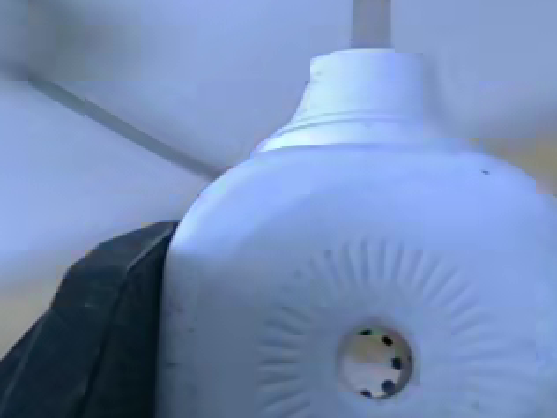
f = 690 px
Now determine: the point at (254, 364) or the point at (196, 150), which is farther from the camera?
A) the point at (196, 150)
B) the point at (254, 364)
=> A
Between the point at (295, 268) and the point at (129, 147), which is nearer the lens?
A) the point at (295, 268)
B) the point at (129, 147)
=> A
camera to the heater located at (381, 360) distance pls
A) 4.3 centimeters
B) 8.1 centimeters
=> B
How far do you reckon the heater located at (381, 360) is from the point at (356, 267)?
=> 1.1 centimeters
